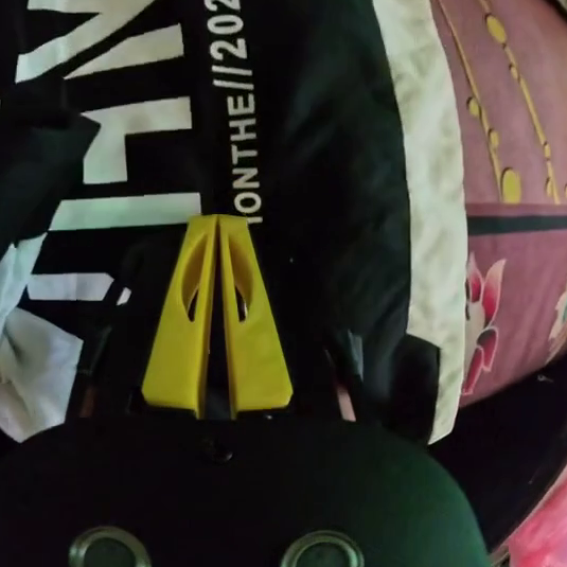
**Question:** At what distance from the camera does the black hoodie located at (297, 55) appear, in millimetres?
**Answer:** 158

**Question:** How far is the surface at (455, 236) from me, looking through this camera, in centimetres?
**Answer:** 24.2

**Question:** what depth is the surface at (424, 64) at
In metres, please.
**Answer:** 0.187

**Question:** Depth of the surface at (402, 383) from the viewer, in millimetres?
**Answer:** 263

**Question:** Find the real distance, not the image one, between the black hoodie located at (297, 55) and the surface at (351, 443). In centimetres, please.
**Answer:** 20.4

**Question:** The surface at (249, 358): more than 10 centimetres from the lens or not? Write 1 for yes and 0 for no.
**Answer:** 0

